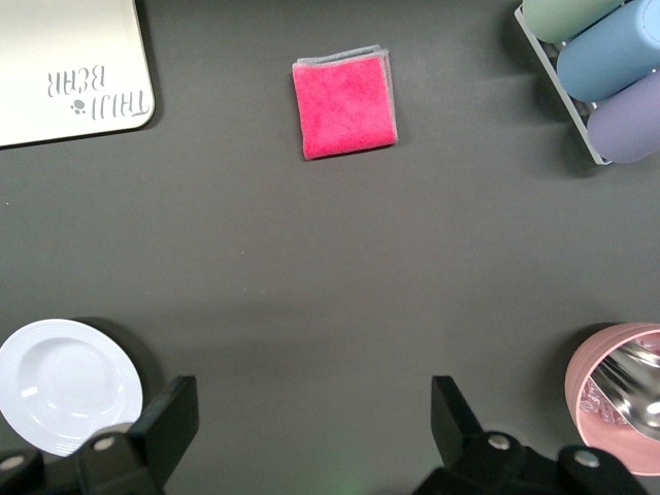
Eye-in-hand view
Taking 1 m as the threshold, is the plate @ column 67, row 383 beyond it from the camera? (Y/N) N
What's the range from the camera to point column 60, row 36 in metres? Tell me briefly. Roughly 0.513 m from the viewpoint.
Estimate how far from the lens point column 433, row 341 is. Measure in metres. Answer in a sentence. Its depth is about 0.568 m.
